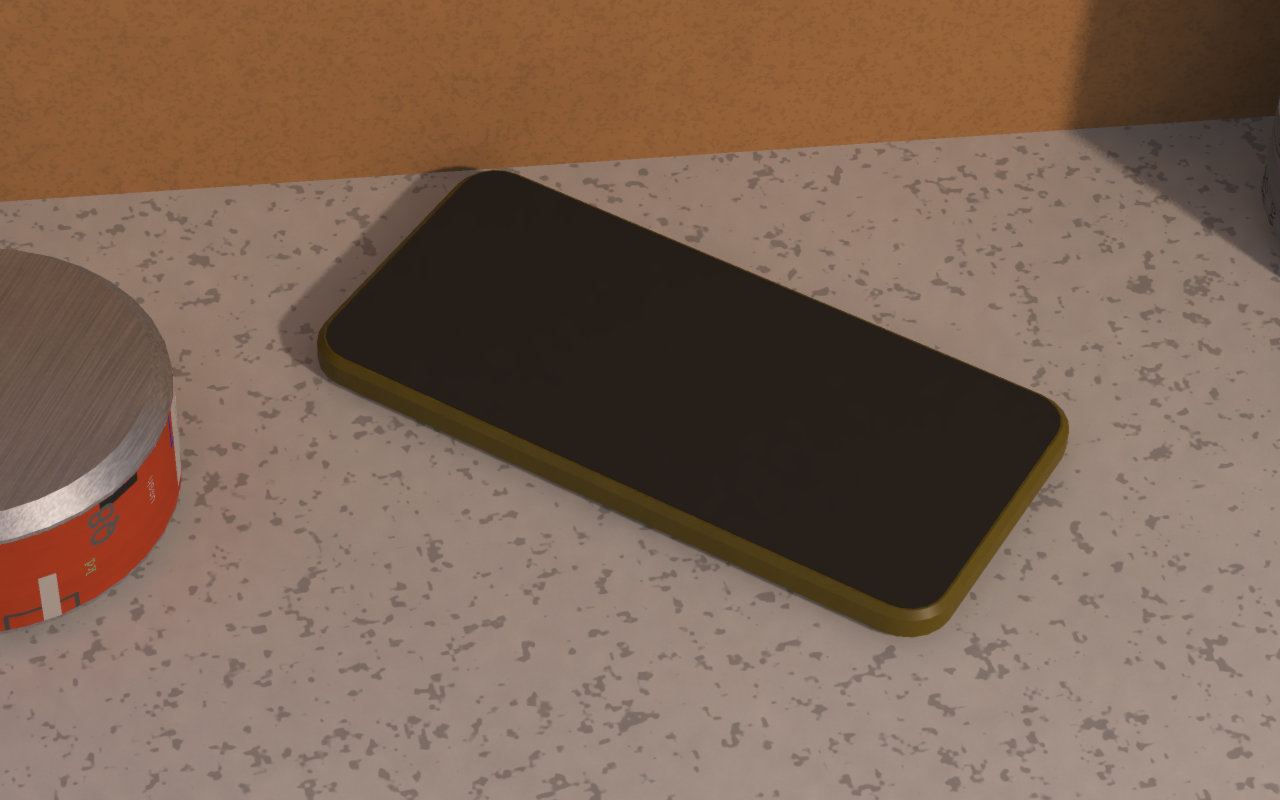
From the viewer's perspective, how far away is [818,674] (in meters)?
0.664

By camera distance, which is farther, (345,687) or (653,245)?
(653,245)

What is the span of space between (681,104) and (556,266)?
55 mm

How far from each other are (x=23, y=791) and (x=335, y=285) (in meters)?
0.152

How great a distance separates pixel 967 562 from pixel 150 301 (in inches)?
7.58

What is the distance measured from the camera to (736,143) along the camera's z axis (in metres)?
0.773

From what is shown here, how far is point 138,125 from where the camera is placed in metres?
0.745

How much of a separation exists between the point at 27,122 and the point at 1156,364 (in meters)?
0.256

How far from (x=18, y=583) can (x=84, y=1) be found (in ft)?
0.458

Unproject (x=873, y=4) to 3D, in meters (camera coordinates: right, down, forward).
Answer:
(0.053, -0.089, 0.749)

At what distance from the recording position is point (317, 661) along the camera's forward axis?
26.09 inches

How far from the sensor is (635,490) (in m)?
0.687

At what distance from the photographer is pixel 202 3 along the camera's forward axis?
72.3 centimetres

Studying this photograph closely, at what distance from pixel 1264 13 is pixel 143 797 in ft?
1.046

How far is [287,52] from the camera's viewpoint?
2.413 feet

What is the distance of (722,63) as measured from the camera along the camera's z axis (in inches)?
29.72

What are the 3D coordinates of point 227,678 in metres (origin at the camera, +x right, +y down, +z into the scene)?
(-0.082, 0.055, 0.659)

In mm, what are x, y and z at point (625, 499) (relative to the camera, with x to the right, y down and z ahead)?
(-3, 21, 688)

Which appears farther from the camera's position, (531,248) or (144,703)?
(531,248)

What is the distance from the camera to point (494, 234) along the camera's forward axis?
74.0 centimetres
